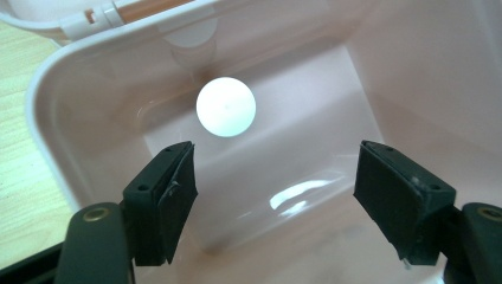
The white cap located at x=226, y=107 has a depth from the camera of 17 centimeters.
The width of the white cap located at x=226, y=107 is 4 centimeters.
